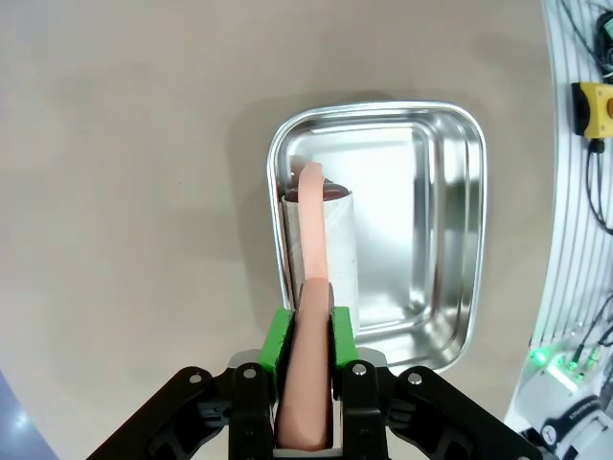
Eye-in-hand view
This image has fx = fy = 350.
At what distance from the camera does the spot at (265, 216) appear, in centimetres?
about 24.1 centimeters
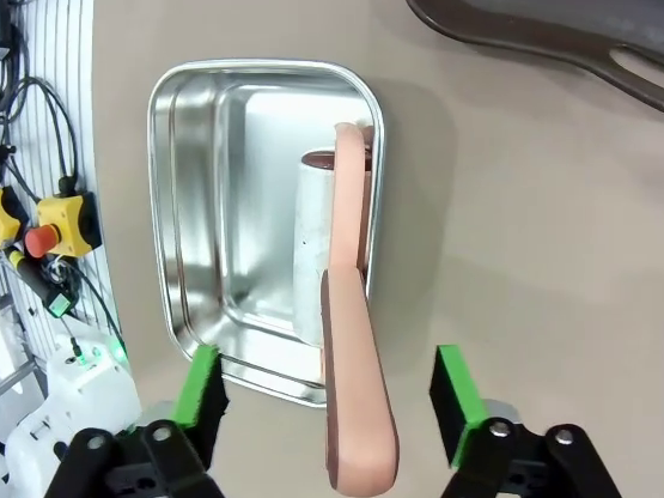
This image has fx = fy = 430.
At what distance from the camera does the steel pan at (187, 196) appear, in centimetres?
about 25.2 centimeters
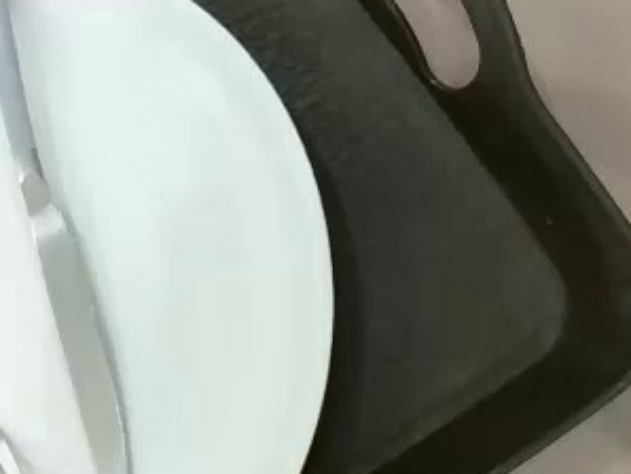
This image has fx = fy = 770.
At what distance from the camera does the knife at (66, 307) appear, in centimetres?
about 23.6 centimeters
